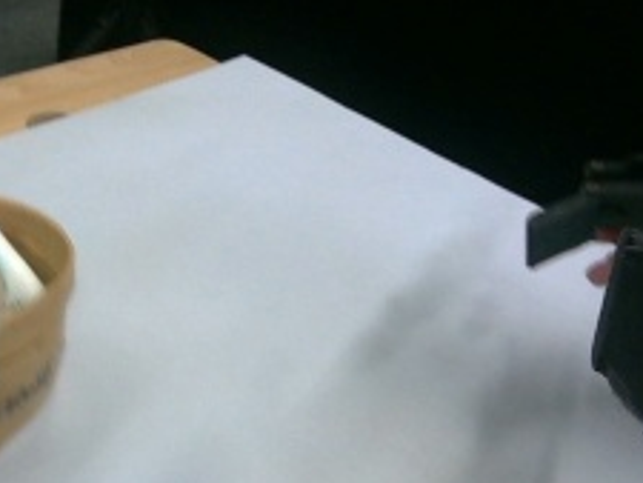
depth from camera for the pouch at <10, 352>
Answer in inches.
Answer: Roughly 8.0 in.
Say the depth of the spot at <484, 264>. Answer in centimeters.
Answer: Roughly 48.6 cm.
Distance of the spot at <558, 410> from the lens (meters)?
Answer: Roughly 0.385 m.
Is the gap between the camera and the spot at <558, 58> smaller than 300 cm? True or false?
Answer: True.
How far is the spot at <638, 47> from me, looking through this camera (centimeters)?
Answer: Roughly 108.0 cm.
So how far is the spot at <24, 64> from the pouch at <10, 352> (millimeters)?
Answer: Roughly 1782 mm.
